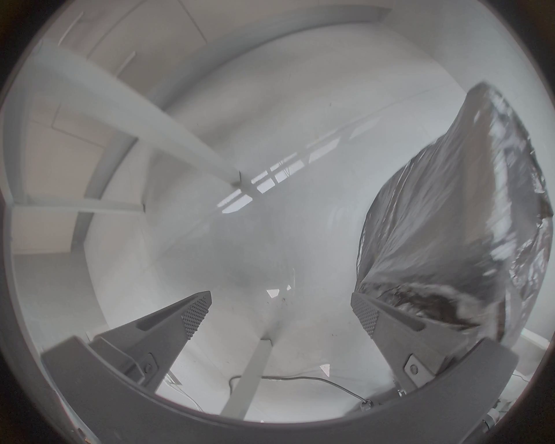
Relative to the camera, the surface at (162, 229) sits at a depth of 0.345 meters.
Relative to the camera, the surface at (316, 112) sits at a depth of 0.284 meters.
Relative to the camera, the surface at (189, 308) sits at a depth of 0.068 meters.
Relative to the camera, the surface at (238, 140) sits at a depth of 0.313 meters.
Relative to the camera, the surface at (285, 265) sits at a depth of 0.285 meters.
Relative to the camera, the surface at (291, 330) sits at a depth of 0.275 meters.
